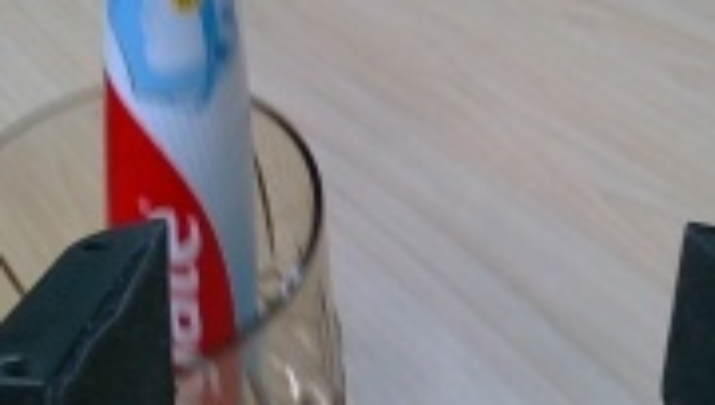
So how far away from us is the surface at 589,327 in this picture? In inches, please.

10.2 inches

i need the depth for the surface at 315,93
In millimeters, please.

333 millimeters

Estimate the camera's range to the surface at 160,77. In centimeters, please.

14.6 centimeters

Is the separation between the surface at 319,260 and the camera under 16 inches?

Yes

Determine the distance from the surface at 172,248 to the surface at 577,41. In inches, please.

9.1 inches

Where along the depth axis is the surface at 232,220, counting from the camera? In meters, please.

0.162 meters

